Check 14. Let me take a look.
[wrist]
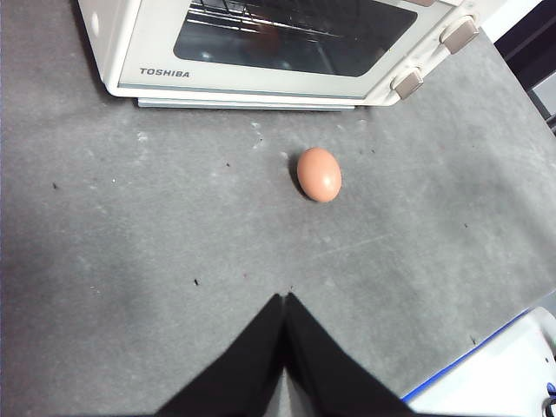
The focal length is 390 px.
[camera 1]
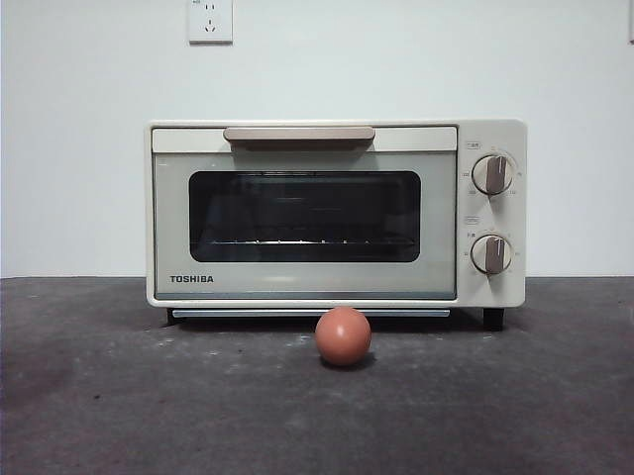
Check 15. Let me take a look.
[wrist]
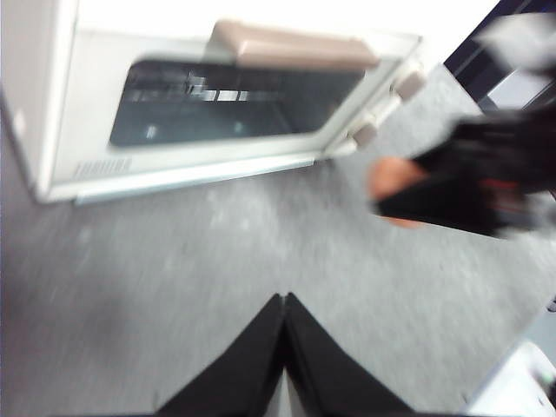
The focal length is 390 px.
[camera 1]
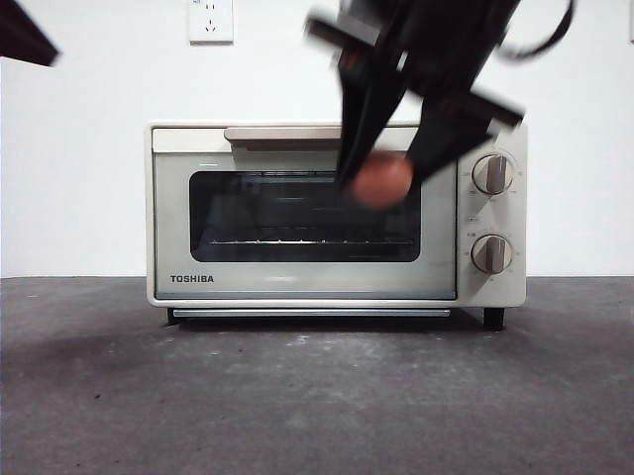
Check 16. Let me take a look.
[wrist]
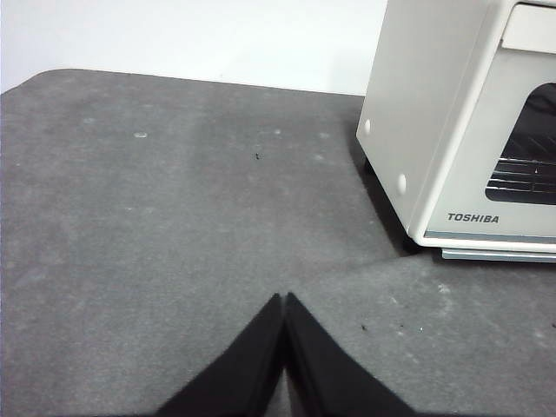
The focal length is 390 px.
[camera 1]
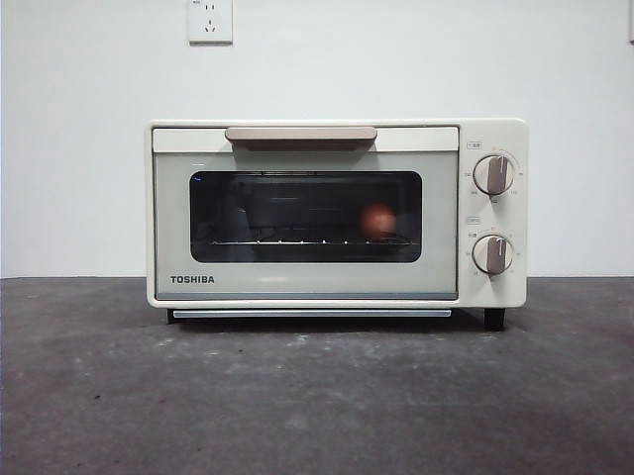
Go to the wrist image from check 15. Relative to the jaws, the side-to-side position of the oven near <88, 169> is 6 in to the left.
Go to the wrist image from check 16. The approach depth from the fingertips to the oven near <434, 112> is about 7 in.
